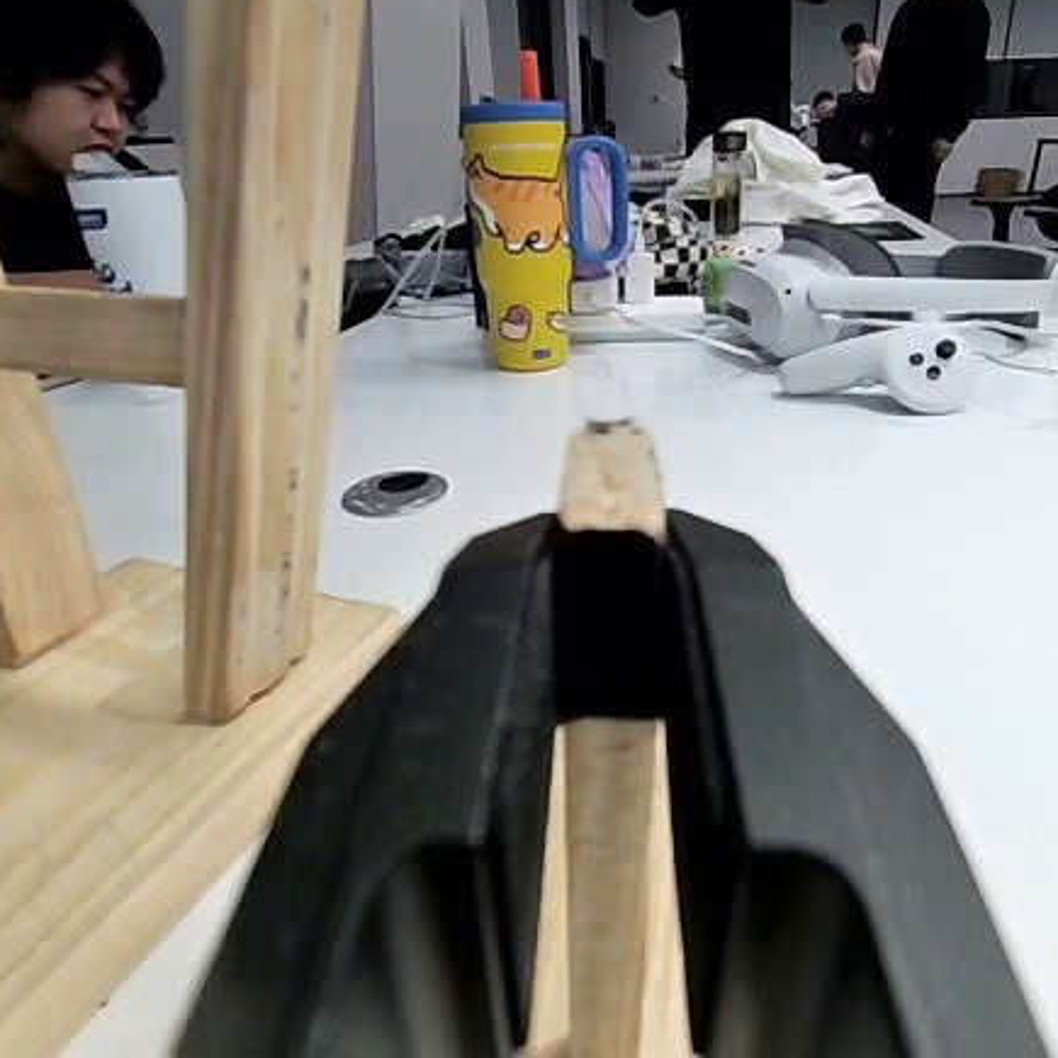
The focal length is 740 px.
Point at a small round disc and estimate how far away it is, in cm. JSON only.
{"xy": [392, 494], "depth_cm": 36.8}
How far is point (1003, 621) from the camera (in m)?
0.26
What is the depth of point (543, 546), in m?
0.08
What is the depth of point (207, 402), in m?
0.18
